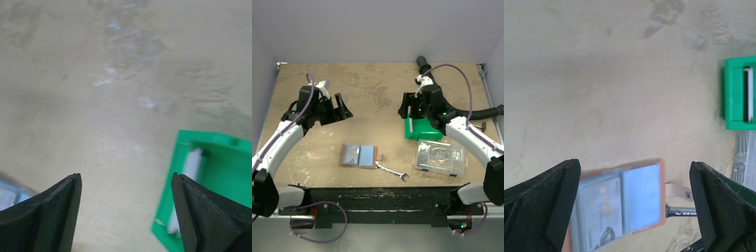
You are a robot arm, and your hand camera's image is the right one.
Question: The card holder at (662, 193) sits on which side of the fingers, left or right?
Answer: right

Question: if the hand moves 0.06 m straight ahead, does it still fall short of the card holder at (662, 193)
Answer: yes

